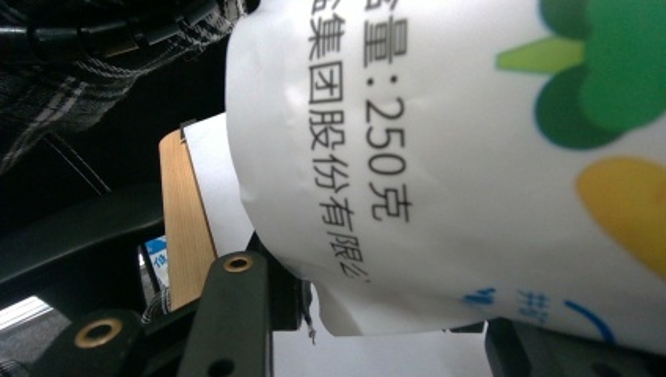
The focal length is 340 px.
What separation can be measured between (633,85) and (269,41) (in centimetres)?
5.3

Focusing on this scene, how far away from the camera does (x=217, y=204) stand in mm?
275

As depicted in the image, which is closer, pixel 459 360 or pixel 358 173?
pixel 358 173

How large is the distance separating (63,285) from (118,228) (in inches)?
3.00

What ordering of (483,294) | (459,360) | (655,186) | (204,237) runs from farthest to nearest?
(204,237), (459,360), (483,294), (655,186)

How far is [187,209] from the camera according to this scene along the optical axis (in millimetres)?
298

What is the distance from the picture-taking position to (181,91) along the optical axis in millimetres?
1040

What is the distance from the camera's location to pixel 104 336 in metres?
0.061

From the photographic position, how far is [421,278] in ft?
0.206

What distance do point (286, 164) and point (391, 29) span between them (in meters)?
0.029

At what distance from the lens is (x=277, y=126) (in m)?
0.063

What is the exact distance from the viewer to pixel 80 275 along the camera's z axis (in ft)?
1.074

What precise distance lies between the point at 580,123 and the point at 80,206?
441 mm

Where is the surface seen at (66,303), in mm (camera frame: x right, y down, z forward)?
(-270, 118, 344)

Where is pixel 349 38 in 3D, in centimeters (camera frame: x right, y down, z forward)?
(0.3, -2.4, 5.4)

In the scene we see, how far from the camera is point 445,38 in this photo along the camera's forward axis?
0.047m

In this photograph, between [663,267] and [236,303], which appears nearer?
[663,267]
